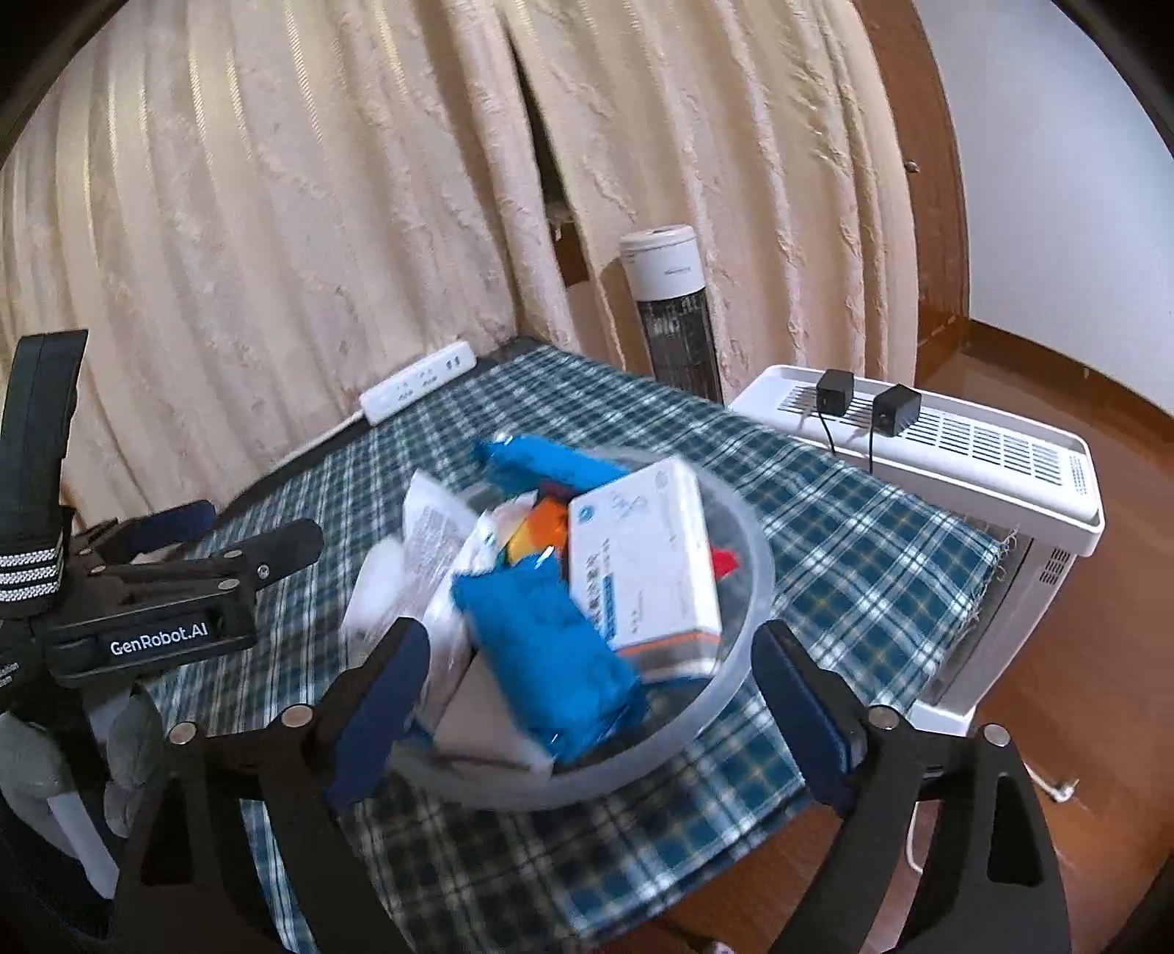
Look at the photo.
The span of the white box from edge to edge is 67 millimetres.
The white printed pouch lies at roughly 217 millimetres from the camera.
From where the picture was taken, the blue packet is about 163 millimetres away.
